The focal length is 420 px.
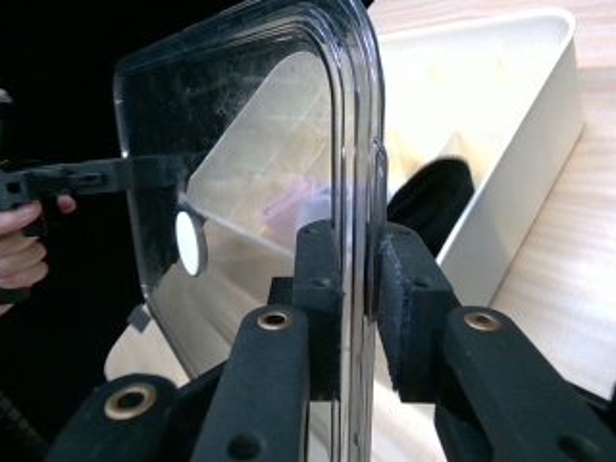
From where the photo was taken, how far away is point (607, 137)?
10.07 inches

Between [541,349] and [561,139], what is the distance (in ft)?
0.409

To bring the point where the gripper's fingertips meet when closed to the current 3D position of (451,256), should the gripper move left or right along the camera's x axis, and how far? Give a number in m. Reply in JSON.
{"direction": "right", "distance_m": 0.056}

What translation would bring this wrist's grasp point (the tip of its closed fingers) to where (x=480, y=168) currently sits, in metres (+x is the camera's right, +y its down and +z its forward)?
(0.107, -0.049, 0.172)

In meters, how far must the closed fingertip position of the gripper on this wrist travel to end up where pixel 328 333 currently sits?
0.035

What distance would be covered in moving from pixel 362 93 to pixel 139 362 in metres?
0.419

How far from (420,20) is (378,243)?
0.454 meters

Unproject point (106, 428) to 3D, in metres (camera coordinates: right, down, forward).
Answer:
(-0.026, 0.025, 0.054)

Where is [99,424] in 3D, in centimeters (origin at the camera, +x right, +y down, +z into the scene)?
(-2.7, 2.5, 5.4)

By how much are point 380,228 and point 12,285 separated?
364 mm

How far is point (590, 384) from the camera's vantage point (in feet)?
0.639

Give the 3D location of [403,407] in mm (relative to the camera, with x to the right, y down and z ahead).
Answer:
(56, 103, 242)

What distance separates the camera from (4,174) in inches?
11.37

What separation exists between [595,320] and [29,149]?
62.5 centimetres

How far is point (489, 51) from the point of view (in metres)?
0.284

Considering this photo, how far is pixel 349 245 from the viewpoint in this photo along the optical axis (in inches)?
3.86

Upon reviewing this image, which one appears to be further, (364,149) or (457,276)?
(457,276)

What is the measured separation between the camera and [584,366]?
200mm

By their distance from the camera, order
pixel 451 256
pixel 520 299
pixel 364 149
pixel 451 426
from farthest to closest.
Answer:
pixel 520 299 > pixel 451 256 > pixel 364 149 > pixel 451 426

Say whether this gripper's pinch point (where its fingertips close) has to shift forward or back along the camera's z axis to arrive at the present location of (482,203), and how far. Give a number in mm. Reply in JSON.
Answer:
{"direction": "forward", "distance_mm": 90}

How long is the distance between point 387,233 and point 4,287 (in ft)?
1.203

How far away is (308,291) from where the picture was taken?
79mm

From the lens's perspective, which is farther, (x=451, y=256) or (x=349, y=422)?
(x=451, y=256)

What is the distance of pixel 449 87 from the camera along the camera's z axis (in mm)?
336

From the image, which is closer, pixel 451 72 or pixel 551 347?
pixel 551 347

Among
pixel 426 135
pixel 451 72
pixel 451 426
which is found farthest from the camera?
pixel 451 72

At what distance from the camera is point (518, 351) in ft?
0.209
